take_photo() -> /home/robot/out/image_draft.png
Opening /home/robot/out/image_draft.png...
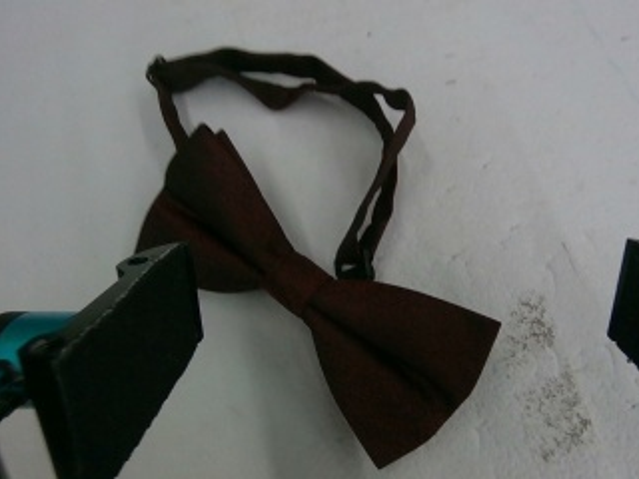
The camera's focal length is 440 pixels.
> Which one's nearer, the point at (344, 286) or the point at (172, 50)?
Checking the point at (344, 286) against the point at (172, 50), the one with less depth is the point at (344, 286).
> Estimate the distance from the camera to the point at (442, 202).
The point at (442, 202) sits 168 mm from the camera.
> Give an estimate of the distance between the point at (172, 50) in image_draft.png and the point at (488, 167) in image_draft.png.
The point at (172, 50) in image_draft.png and the point at (488, 167) in image_draft.png are 148 mm apart.
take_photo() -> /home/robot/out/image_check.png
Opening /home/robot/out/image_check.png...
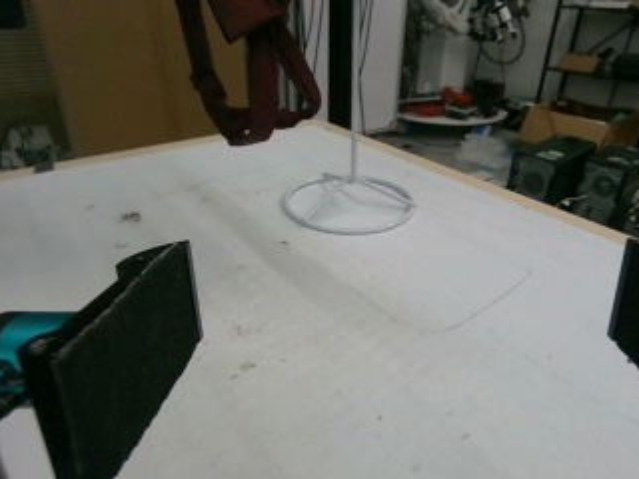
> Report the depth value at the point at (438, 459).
The camera is separated from the point at (438, 459) by 206 mm.
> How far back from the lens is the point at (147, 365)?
By my estimate, the point at (147, 365) is 72 mm from the camera.
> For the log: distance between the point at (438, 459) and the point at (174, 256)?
A straight line from the point at (438, 459) to the point at (174, 256) would be 182 mm long.
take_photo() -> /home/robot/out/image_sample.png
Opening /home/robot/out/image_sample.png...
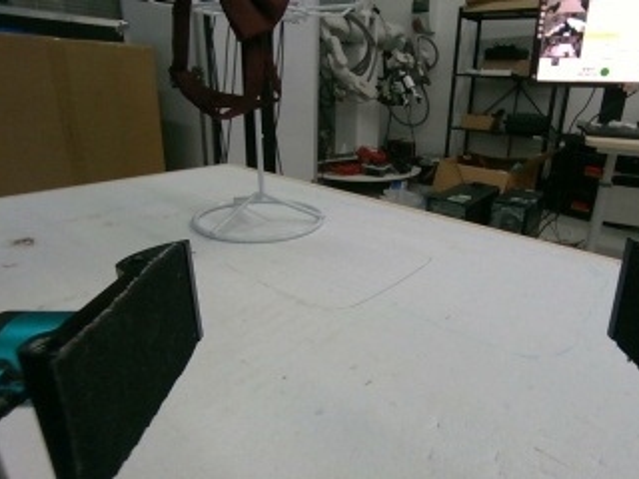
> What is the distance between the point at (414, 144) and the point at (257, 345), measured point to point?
As the crow flies, the point at (414, 144) to the point at (257, 345) is 3385 mm.
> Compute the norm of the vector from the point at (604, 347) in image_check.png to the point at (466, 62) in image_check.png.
Measured in 3D, the distance from the point at (604, 347) in image_check.png to the point at (466, 62) in image_check.png is 3206 mm.
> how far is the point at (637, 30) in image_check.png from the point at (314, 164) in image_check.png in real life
Measured in 3D, the distance from the point at (314, 164) in image_check.png to the point at (637, 30) in image_check.png is 3015 mm.
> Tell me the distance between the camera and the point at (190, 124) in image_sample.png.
The estimated depth of the point at (190, 124) in image_sample.png from the camera is 2179 mm.
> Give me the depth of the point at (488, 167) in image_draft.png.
The distance from the camera to the point at (488, 167) in image_draft.png is 172 mm.
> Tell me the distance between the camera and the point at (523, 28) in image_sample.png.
The camera sees the point at (523, 28) in image_sample.png at a depth of 2840 mm.
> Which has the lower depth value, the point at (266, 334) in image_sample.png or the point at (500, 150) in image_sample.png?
From the camera's viewpoint, the closer of the point at (266, 334) in image_sample.png and the point at (500, 150) in image_sample.png is the point at (266, 334) in image_sample.png.
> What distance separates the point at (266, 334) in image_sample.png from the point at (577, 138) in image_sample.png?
Taking depth into account, the point at (266, 334) in image_sample.png and the point at (577, 138) in image_sample.png are 2735 mm apart.
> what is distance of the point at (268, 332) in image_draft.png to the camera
The picture puts the point at (268, 332) in image_draft.png at a depth of 155 mm.
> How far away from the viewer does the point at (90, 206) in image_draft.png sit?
From the lens, the point at (90, 206) in image_draft.png is about 177 mm away.
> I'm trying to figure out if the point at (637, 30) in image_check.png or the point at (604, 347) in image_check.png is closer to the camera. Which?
The nearer to the camera, of the point at (637, 30) in image_check.png and the point at (604, 347) in image_check.png, is the point at (604, 347) in image_check.png.
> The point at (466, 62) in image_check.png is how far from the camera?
By my estimate, the point at (466, 62) in image_check.png is 3041 mm from the camera.
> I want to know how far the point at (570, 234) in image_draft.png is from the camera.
The estimated depth of the point at (570, 234) in image_draft.png from the camera is 160 mm.
